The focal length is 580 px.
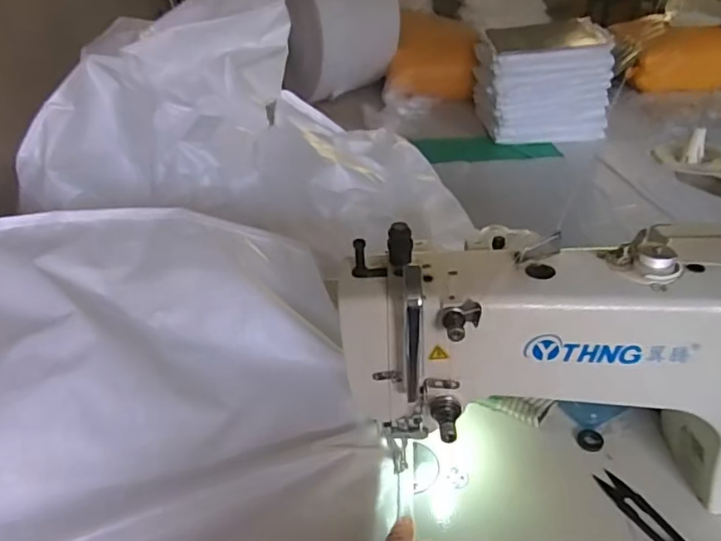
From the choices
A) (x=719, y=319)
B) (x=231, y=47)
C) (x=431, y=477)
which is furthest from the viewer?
(x=231, y=47)

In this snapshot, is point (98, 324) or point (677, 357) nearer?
point (677, 357)

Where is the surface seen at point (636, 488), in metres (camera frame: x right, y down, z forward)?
(0.259, 0.204, 0.532)

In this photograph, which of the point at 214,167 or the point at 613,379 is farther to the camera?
the point at 214,167

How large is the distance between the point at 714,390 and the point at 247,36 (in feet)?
3.889

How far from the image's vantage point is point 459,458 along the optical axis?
1.874ft

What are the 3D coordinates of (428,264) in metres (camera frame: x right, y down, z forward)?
(0.053, -0.005, 0.450)

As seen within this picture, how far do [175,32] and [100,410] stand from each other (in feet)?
3.225

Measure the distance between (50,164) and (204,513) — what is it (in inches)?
33.89

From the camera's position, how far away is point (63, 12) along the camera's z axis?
2.342m

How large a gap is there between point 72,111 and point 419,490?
963 mm

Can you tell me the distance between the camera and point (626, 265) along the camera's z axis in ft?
1.418

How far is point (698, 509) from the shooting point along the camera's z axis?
1.673ft

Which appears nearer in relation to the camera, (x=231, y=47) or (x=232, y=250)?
(x=232, y=250)

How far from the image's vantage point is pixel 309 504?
511 millimetres

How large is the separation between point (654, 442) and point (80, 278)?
61.4cm

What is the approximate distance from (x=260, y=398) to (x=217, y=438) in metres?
0.059

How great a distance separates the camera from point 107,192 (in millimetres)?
1145

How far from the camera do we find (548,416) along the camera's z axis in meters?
0.605

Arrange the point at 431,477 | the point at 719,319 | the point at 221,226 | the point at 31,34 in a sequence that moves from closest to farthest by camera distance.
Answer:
the point at 719,319
the point at 431,477
the point at 221,226
the point at 31,34

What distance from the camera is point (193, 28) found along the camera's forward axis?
126.6 centimetres

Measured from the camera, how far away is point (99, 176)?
1.140m

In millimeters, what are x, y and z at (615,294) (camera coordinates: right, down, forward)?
(185, 18, 416)
